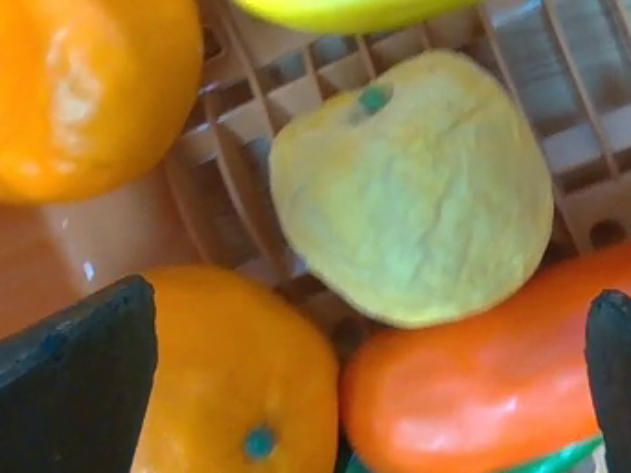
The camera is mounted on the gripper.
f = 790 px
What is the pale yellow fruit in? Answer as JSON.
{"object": "pale yellow fruit", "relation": "in", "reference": "orange plastic basket"}
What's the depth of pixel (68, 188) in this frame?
About 18.6 centimeters
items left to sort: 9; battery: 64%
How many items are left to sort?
9 items
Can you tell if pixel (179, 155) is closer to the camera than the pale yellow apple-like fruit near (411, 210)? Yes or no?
No
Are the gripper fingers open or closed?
The gripper fingers are open, with a wide gap between them.
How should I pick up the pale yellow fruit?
Grip it gently around its sides and lift it straight up without bumping its neighbours.
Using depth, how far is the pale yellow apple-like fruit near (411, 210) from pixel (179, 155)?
About 9.1 centimeters
